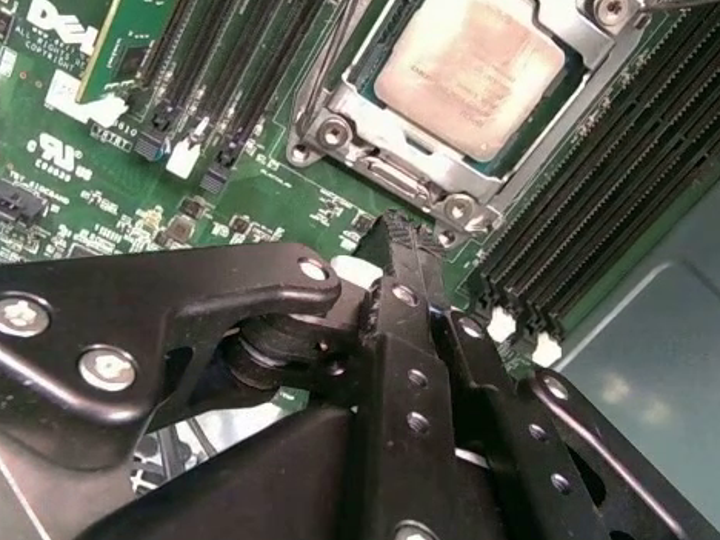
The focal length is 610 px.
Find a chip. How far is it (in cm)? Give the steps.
Pixel: (470, 70)
Endpoints: (410, 19), (536, 105)
Span in the image = √((536 − 410)² + (105 − 19)²) = 153 px
Actual span ≈ 4.3 cm
Distance = focal length × actual span / span in the image = 610 × 4.3 / 153 = 17.1 cm
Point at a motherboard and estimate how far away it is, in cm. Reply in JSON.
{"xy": [90, 88], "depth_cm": 14.8}
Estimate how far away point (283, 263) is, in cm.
11.1
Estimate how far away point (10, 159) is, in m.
0.191
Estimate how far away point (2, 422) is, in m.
0.065
